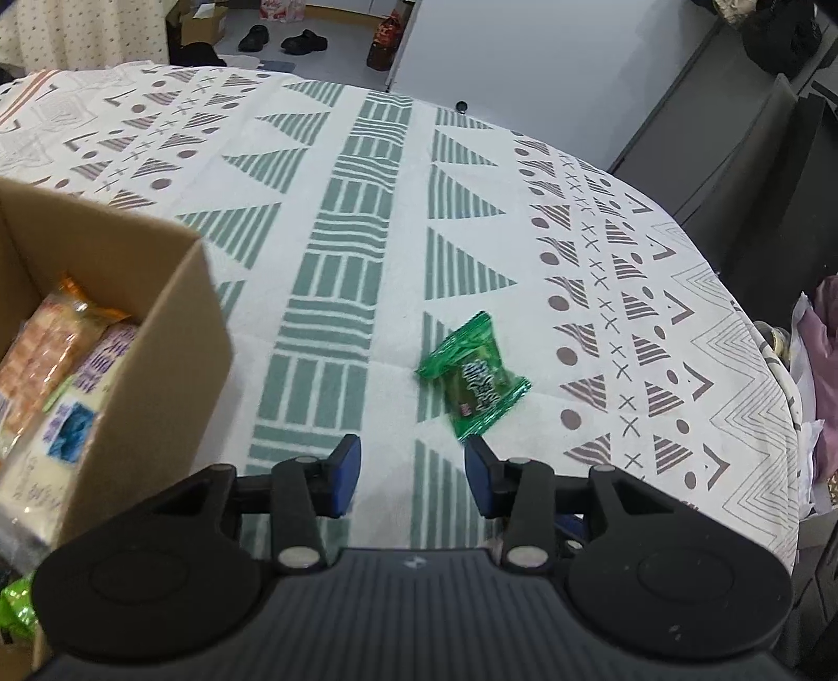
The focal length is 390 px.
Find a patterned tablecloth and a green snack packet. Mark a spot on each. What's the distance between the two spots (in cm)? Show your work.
Patterned tablecloth: at (367, 220), depth ≈ 27.7 cm
Green snack packet: at (474, 380), depth ≈ 20.1 cm
Difference in the image plane ≈ 12.9 cm
Depth difference = 27.7 - 20.1 = 7.6 cm
Distance = √(difference in the image plane² + depth difference²) = √(12.9² + 7.6²) = 15.0 cm
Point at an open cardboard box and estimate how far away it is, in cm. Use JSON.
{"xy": [173, 357], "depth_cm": 10.9}
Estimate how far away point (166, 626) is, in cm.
3.7
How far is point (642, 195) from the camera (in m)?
0.443
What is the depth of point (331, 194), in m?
0.283
